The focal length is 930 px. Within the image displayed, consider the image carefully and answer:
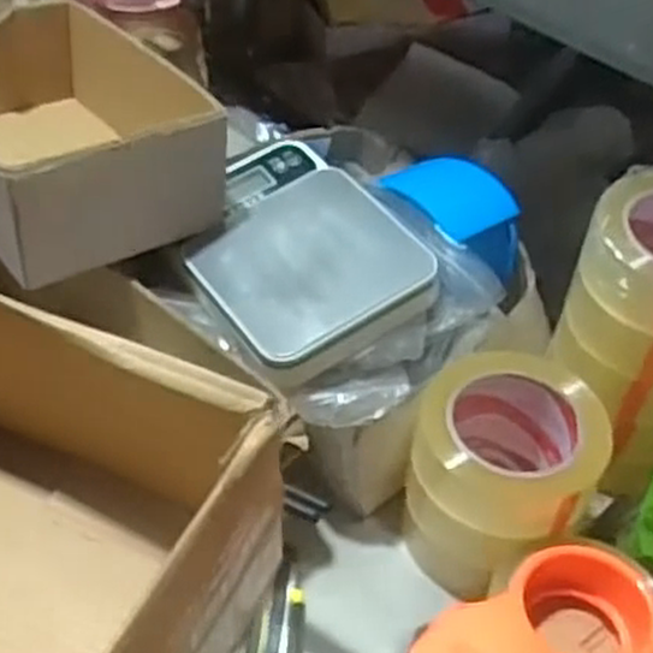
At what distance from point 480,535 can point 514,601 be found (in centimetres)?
6.2

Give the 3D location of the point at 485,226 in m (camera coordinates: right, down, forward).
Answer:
(0.115, -0.072, 0.682)

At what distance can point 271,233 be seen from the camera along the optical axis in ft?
2.234

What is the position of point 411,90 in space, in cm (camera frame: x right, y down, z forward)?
(8.9, -24.8, 99.2)

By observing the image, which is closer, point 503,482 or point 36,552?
point 36,552

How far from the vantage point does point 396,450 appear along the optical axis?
1.980ft

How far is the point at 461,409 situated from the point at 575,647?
0.166m

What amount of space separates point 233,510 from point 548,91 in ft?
2.390

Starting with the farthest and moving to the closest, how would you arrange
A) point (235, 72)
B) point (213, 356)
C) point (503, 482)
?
point (235, 72) > point (213, 356) > point (503, 482)

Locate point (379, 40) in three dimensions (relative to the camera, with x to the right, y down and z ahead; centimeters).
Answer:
(5.8, -31.3, 103.4)

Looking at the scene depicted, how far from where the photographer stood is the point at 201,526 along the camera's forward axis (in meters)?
0.351

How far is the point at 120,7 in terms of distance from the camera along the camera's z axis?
0.871m

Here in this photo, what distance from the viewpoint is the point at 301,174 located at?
29.12 inches

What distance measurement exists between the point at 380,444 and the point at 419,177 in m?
0.229

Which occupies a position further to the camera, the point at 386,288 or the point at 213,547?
the point at 386,288

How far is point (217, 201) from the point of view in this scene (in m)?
0.672

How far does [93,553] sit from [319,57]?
70.4cm

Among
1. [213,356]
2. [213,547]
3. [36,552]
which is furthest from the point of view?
[213,356]

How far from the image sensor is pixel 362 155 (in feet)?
2.702

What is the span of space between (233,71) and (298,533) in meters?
0.576

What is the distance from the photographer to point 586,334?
614 mm

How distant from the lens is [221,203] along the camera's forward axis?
673 mm
